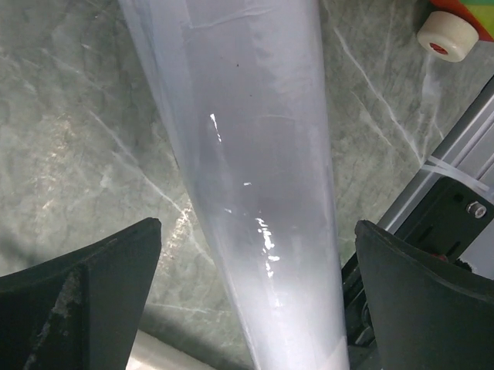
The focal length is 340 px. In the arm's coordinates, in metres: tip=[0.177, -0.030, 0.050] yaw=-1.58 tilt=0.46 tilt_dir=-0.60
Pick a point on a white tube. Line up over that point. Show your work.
White tube: pixel (230, 52)
Spot straight below the gripper: (256, 225)
Error right in the picture ≈ -0.011 m
Error up in the picture ≈ 0.074 m
Picture right, in the arm's axes = (cos(yaw), sin(yaw)) = (cos(-1.58), sin(-1.58)) = (-0.009, -1.000)
Picture up, in the arm's axes = (-sin(yaw), cos(yaw)) = (1.000, -0.009)
Move = error right × picture right + error up × picture up = -0.011 × (-0.009, -1.000) + 0.074 × (1.000, -0.009) = (0.074, 0.010) m
New position = tip + move = (0.177, -0.030) + (0.074, 0.010) = (0.251, -0.020) m
Length of the move = √(0.074² + 0.010²) = 0.075 m
Lined up before moving (within 0.02 m)? 0.075 ≥ 0.02, so no
